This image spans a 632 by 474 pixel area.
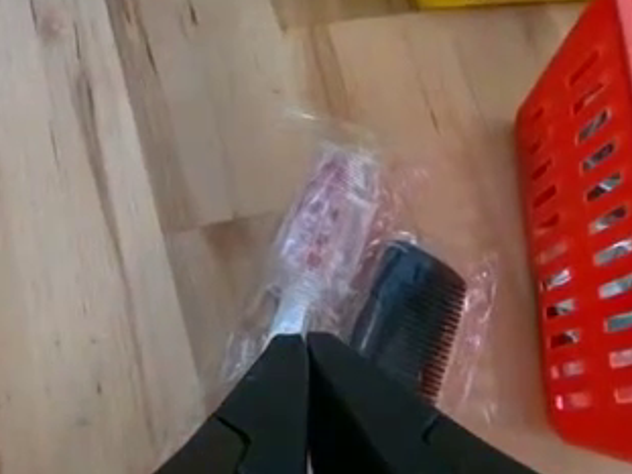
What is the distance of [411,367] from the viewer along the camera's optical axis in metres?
0.154

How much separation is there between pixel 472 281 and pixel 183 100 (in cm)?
8.7

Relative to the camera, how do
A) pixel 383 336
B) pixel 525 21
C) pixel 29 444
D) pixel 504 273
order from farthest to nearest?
1. pixel 525 21
2. pixel 504 273
3. pixel 383 336
4. pixel 29 444

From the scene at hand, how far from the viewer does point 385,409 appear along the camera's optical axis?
77 mm

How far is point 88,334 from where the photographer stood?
0.140 meters

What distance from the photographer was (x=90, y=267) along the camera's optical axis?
0.474ft

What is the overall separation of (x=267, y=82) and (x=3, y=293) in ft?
0.276

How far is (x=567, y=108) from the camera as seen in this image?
15.9 cm

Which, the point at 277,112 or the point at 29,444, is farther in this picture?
the point at 277,112

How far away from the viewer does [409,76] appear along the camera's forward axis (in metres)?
0.188

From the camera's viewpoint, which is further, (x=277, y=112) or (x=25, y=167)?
(x=277, y=112)

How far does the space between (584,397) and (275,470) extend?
0.363 feet

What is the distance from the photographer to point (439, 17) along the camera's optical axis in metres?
0.197

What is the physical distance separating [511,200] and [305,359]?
0.110 m

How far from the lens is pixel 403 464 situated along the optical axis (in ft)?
0.211

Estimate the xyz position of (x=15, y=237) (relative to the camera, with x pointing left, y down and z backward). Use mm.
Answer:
(67, 0, -141)

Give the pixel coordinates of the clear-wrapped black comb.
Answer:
(403,316)

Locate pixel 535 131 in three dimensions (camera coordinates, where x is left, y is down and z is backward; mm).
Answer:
(-56, -27, -176)
